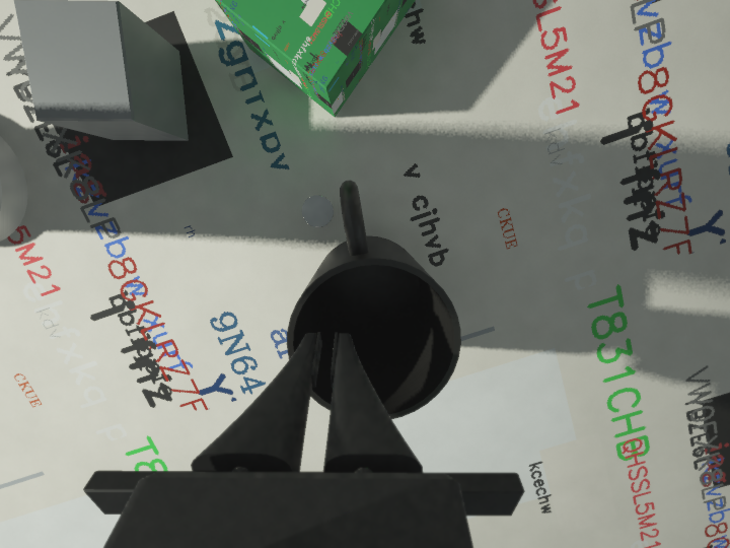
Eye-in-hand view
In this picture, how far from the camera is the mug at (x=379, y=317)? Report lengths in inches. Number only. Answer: 10
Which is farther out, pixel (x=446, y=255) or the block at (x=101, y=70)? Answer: pixel (x=446, y=255)
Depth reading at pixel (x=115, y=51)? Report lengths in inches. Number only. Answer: 6
